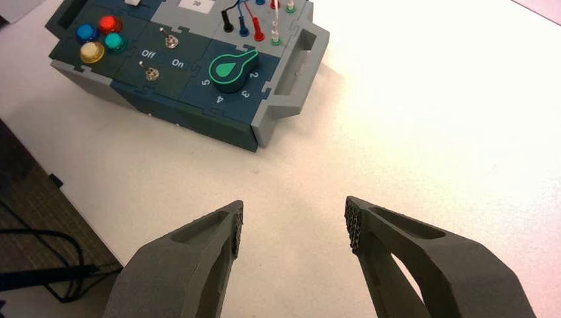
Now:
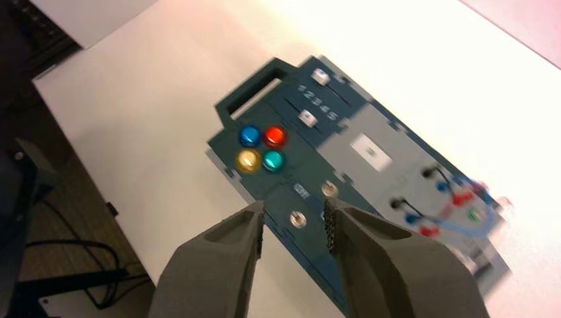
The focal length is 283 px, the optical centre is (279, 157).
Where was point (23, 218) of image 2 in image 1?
moved
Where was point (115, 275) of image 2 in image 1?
[81, 270]
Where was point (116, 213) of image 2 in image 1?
[61, 184]
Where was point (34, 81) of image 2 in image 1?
out of view
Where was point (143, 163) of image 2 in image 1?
[86, 129]
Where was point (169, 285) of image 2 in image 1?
on the gripper
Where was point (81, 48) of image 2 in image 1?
[8, 23]
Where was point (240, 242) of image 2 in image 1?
on the gripper
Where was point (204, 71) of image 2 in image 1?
hidden
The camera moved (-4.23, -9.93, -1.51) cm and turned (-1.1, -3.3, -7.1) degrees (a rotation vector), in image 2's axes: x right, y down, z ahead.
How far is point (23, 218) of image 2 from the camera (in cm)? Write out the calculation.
Match in image 1: it moved, so can't triangulate
Depth by eye ≈ 34.0 cm
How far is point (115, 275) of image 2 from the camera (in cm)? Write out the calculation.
Match in image 1: (81, 270)
Lens distortion: small
Corrected for the turn = (81, 270) rotated by (1.1, 3.3, 7.1) degrees = (94, 236)
Parallax in y = 236 − 275 = -39 px
Pixels from centre = 236 − 157 = 79 px
Depth = (focal length × move down − pixels from centre × move ahead) ÷ parallax = (283 × (-9.93) − 79 × (-1.51)) ÷ (-39) = (-2810.19 − (-119.29)) ÷ (-39) = -2690.9 ÷ (-39) = 69.0 cm
